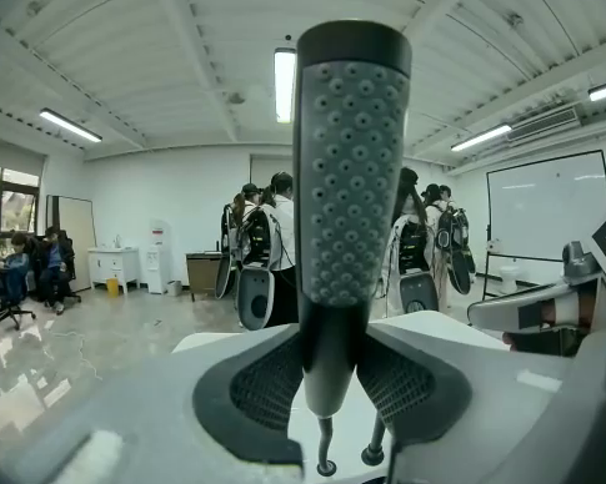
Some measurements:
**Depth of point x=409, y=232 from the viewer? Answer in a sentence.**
The camera is 1.19 m from point x=409, y=232.

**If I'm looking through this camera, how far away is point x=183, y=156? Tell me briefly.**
2.99 m from the camera.

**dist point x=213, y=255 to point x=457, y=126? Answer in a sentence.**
The distance is about 4.28 m.

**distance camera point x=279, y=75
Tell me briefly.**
1.38 m, roughly.

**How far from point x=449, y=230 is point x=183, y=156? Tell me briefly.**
About 4.09 m.

